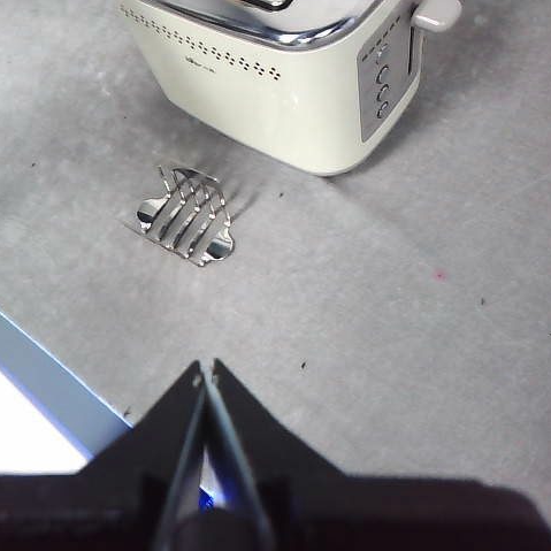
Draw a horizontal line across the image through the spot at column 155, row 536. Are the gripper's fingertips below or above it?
above
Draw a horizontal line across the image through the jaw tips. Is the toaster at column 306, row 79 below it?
no
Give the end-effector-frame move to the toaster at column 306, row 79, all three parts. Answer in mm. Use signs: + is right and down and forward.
[68, -67, 275]
